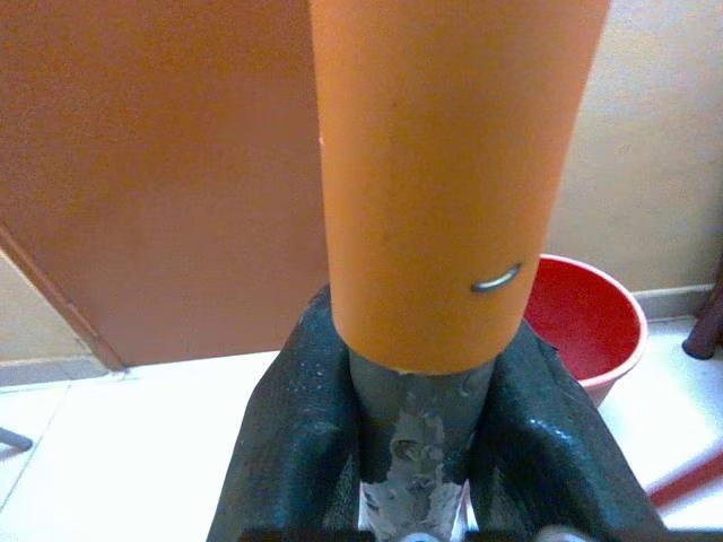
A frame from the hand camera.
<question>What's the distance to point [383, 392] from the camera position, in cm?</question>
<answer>Around 6.1 centimetres.</answer>
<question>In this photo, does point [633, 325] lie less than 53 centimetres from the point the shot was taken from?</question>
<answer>No.</answer>
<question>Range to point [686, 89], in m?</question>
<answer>Around 0.666 metres.</answer>
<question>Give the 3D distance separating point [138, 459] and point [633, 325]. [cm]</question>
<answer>Around 91.9 centimetres.</answer>
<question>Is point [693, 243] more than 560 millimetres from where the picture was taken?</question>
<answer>Yes.</answer>
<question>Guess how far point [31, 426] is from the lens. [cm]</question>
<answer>Around 98.3 centimetres.</answer>
